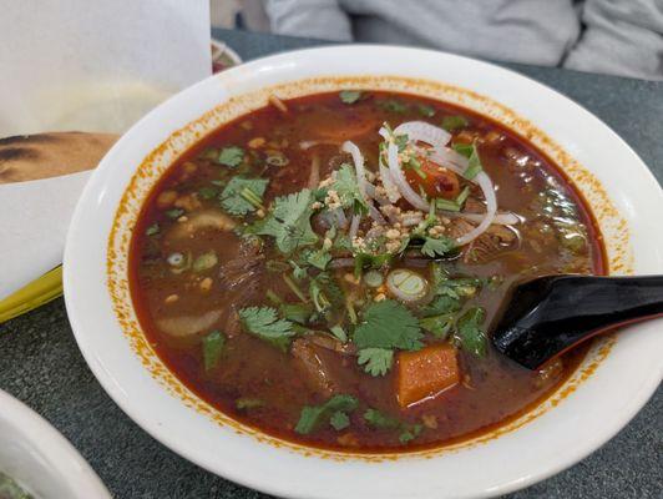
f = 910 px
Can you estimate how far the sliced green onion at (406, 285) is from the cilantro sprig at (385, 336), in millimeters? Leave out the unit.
28
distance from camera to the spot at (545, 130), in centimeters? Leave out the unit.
39.9
